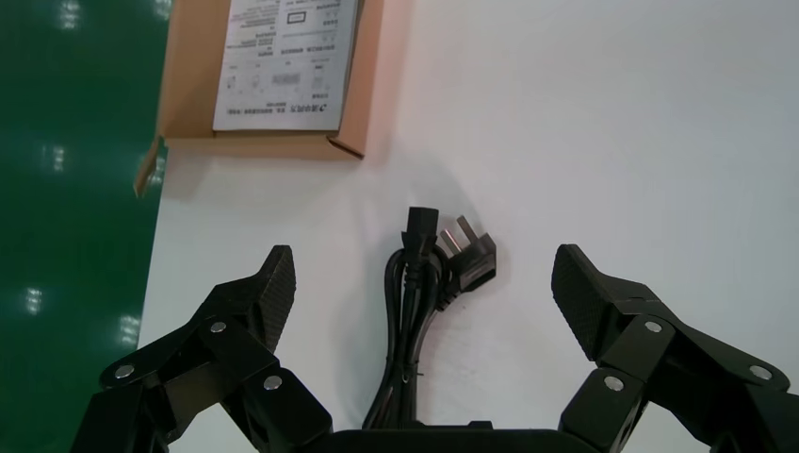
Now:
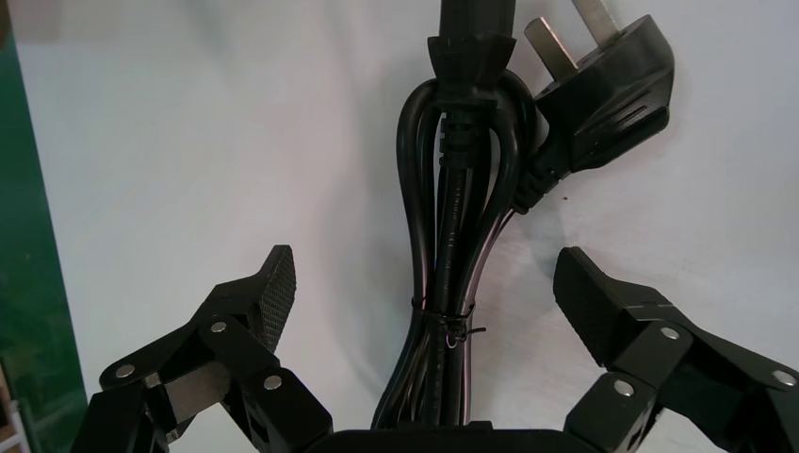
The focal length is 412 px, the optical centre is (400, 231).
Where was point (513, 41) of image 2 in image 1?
[436, 237]
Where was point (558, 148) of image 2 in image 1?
[455, 282]
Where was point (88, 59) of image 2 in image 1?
[208, 211]
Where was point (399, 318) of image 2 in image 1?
[377, 376]
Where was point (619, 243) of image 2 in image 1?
[490, 331]
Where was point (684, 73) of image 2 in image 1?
[510, 254]
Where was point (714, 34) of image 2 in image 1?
[519, 240]
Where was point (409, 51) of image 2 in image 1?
[394, 231]
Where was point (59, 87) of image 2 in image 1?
[183, 223]
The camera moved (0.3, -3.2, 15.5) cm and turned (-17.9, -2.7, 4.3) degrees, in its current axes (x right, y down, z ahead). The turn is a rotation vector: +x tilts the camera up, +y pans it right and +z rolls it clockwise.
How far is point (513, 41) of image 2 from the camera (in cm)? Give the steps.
Match in image 1: (436, 237)
Lens distortion: small
Corrected for the turn = (436, 237) rotated by (17.9, 2.7, -4.3) degrees = (453, 101)
Parallax in x = 453 - 513 = -60 px
Pixels from centre = 453 - 400 = 53 px
Depth = (focal length * move right - pixels from centre * move ahead) / parallax = (412 * 0.3 - 53 * 15.5) / (-60) = (123.6 - 821.5) / (-60) = -697.9 / (-60) = 11.6 cm
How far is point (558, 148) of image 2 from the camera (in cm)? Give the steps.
Match in image 1: (455, 282)
Lens distortion: small
Corrected for the turn = (455, 282) rotated by (17.9, 2.7, -4.3) degrees = (475, 147)
Parallax in x = 475 - 558 = -83 px
Pixels from centre = 475 - 400 = 75 px
Depth = (focal length * move right - pixels from centre * move ahead) / parallax = (412 * 0.3 - 75 * 15.5) / (-83) = (123.6 - 1162.5) / (-83) = -1038.9 / (-83) = 12.5 cm
